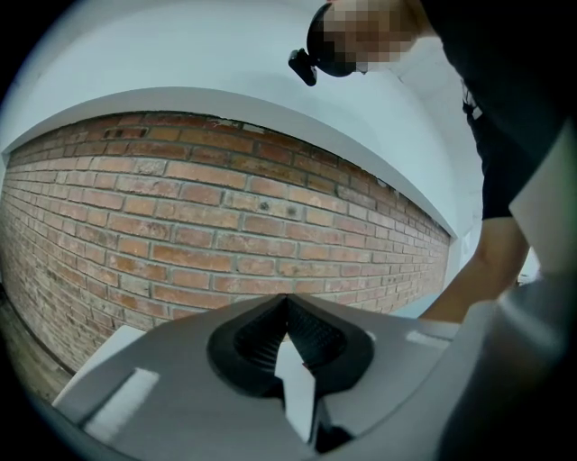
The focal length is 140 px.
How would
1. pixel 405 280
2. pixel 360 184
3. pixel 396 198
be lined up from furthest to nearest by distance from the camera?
pixel 405 280, pixel 396 198, pixel 360 184

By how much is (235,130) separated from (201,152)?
0.416ft

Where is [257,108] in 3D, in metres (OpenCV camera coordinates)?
(-0.074, -0.303, 0.267)

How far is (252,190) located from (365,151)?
37.5 cm

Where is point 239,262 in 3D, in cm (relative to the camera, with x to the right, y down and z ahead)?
(-13.3, 9.1, 36.0)

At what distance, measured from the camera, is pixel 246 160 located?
0.365 metres

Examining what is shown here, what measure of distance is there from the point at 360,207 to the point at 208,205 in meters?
0.542

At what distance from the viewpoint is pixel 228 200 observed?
351 millimetres

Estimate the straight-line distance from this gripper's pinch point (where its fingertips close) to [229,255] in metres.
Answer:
0.293

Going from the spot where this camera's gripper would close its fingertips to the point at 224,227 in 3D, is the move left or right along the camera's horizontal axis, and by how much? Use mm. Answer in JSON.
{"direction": "left", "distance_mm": 176}

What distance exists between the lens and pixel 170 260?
295 mm

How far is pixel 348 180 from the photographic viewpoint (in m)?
0.492

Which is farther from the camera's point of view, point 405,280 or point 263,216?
point 405,280

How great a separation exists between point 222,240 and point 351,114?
54.7cm

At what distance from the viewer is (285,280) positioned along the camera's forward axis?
404 millimetres

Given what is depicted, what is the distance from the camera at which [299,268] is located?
42.1cm

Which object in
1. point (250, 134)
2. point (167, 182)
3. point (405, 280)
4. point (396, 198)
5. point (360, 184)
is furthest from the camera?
point (405, 280)

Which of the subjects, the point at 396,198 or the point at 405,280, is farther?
the point at 405,280

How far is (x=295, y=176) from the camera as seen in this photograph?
416 mm

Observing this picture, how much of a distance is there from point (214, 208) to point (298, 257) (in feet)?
0.944

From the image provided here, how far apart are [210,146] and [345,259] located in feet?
1.947

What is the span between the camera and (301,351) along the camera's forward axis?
3.28 inches

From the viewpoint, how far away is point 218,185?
0.341 metres

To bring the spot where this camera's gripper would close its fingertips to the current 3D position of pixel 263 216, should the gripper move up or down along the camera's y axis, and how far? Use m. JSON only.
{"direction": "up", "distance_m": 0.092}

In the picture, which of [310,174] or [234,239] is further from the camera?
[310,174]

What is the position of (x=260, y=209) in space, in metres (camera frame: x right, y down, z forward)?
(-0.077, -0.059, 0.380)

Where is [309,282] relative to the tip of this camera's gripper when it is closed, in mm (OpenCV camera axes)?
(67, 122, 323)
